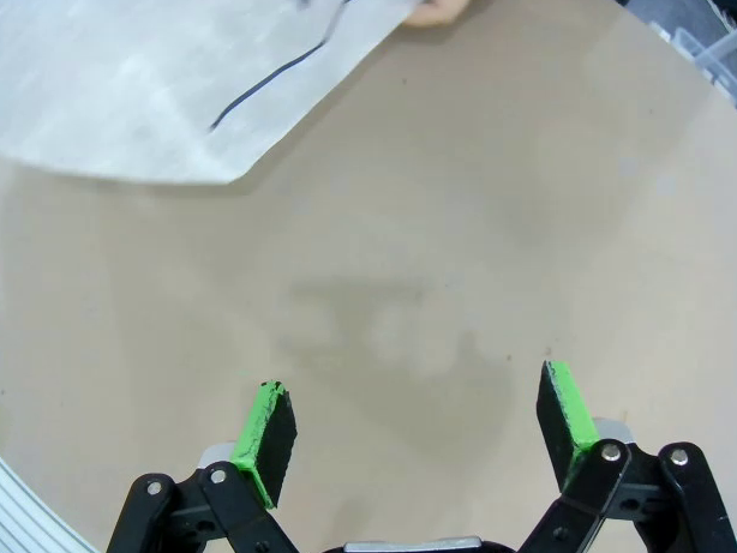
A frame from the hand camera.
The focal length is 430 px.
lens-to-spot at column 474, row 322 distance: 25 cm
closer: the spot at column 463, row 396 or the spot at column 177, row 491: The spot at column 177, row 491
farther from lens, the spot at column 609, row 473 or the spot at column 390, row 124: The spot at column 390, row 124
